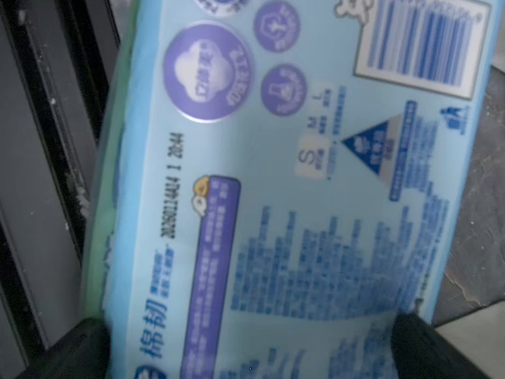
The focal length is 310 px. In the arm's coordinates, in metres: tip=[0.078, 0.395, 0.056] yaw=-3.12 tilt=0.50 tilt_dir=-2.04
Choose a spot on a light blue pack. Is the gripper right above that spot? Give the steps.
Light blue pack: pixel (293, 114)
Where the gripper would land: (251, 331)
Error right in the image ≈ 0.004 m
Error up in the image ≈ 0.061 m
Image right, in the arm's axes = (cos(yaw), sin(yaw)) = (cos(-3.12), sin(-3.12)) = (-1.000, -0.022)
Image up, in the arm's axes = (-sin(yaw), cos(yaw)) = (0.022, -1.000)
Move = error right × image right + error up × image up = 0.004 × (-1.000, -0.022) + 0.061 × (0.022, -1.000) = (-0.003, -0.061) m
New position = tip + move = (0.078, 0.395) + (-0.003, -0.061) = (0.075, 0.334) m
Length of the move = √((-0.003)² + (-0.061)²) = 0.061 m
Lined up (within 0.02 m)? 0.061 ≥ 0.02, so no
